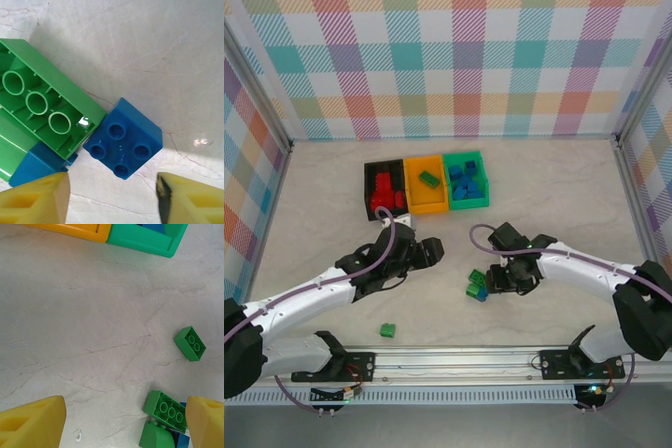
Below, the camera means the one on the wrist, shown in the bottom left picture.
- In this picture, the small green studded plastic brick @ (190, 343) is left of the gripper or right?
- Right.
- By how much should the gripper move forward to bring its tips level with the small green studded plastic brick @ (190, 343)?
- It's 7.3 inches.
